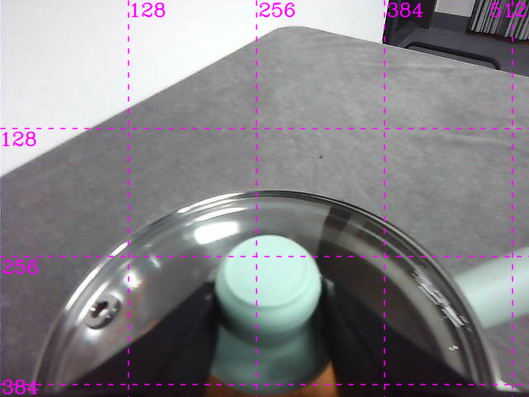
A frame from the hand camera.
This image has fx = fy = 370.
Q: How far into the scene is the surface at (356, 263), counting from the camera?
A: The depth is 0.180 m.
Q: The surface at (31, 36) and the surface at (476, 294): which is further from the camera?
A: Looks like the surface at (31, 36).
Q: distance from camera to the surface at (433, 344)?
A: 0.146 m or so.
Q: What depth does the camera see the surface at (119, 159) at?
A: It's 0.454 m away.
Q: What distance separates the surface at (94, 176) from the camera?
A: Approximately 0.431 m.
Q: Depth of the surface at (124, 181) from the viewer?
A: That's 0.423 m.
